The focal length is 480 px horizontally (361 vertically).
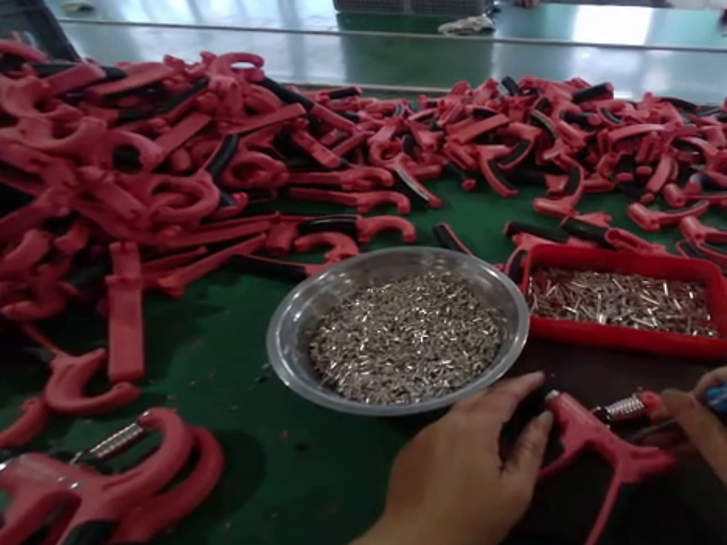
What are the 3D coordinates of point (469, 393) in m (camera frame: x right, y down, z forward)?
(0.071, 0.101, 0.329)

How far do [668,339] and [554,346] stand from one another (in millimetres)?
89

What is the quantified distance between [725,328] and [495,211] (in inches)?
11.80

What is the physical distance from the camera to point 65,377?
44.2 cm

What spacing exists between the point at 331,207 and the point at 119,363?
284 millimetres

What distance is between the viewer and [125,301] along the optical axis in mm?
476

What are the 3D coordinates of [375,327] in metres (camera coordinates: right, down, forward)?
(0.015, 0.057, 0.424)

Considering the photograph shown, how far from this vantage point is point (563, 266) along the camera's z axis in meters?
0.449

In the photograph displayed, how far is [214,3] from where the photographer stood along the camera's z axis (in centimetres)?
669.6

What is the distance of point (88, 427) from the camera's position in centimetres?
42.9

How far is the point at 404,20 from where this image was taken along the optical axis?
5.450 feet

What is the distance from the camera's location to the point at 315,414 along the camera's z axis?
395 mm

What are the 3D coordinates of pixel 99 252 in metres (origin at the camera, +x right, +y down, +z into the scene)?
(-0.230, -0.032, 0.533)

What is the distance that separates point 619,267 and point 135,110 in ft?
1.812

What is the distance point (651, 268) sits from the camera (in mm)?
417

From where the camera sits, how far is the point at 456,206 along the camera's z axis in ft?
1.910
